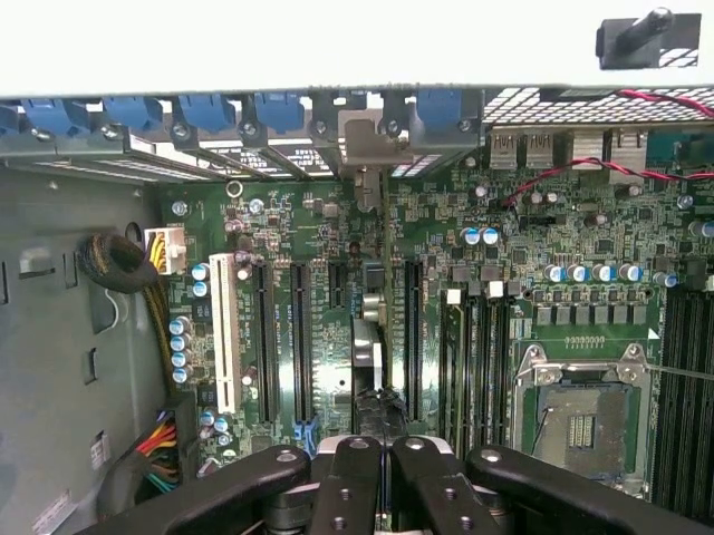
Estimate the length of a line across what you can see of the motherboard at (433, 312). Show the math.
Physical size ≈ 28.2 cm
Opposite edges: (170, 292), (680, 331)
Apparent size = √((680 - 170)² + (331 - 292)²) = 511 px
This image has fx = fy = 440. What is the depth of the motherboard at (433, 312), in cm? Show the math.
Depth = focal length · physical size / apparent size = 440 · 28.2 / 511 = 24.3 cm
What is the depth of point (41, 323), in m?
0.159
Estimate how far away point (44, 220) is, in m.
0.160
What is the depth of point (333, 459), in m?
0.101
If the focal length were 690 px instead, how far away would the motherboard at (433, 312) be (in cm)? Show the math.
Depth = focal length · physical size / apparent size = 690 · 28.2 / 511 = 38.1 cm
